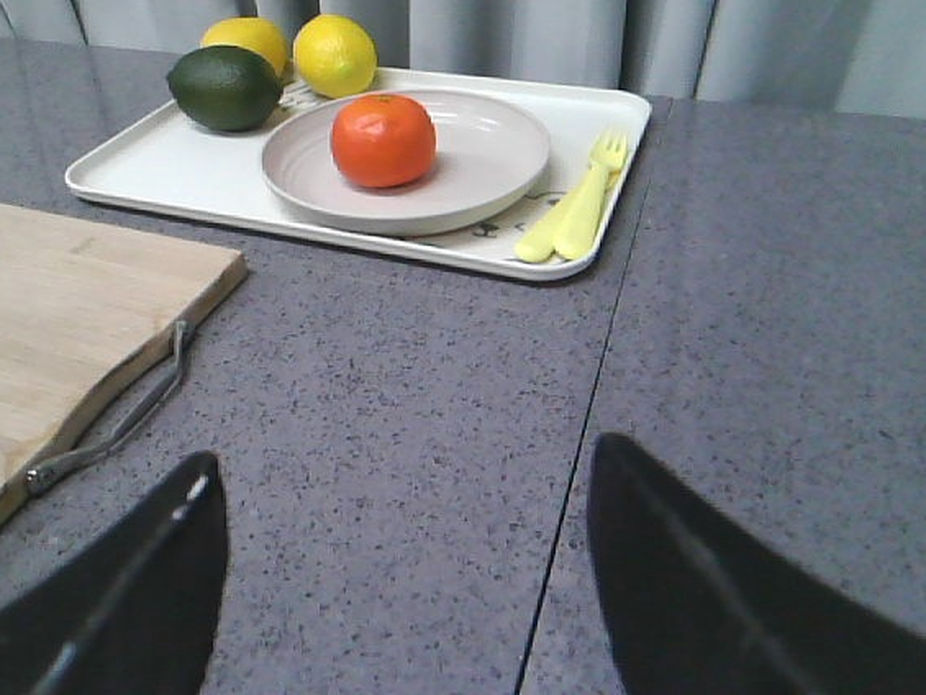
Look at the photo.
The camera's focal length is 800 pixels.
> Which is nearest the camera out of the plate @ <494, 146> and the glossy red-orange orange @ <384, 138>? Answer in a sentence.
Looking at the plate @ <494, 146> and the glossy red-orange orange @ <384, 138>, what sits nearer the lens is the glossy red-orange orange.
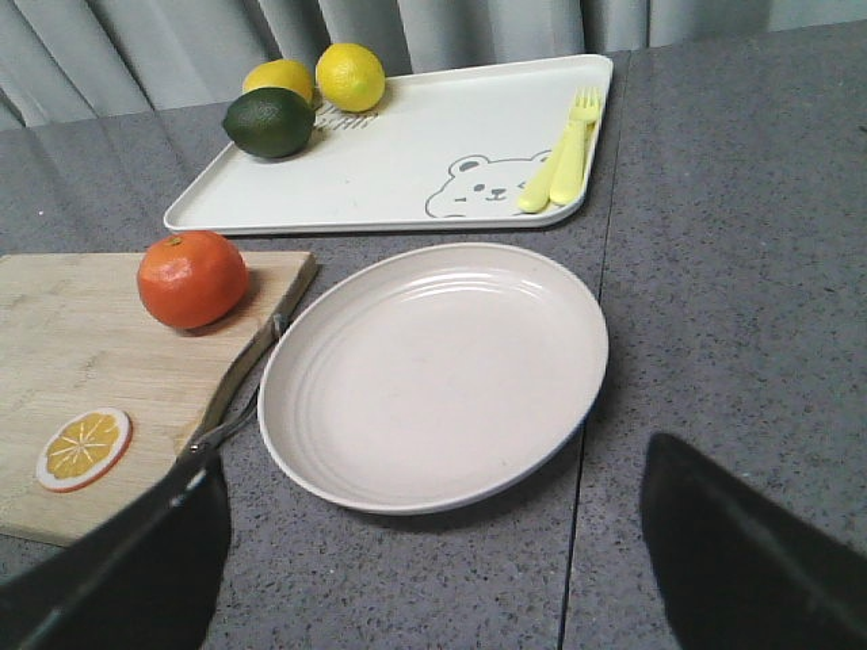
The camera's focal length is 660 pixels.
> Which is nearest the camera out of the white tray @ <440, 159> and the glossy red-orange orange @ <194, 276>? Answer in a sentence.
Looking at the white tray @ <440, 159> and the glossy red-orange orange @ <194, 276>, what sits nearer the lens is the glossy red-orange orange.
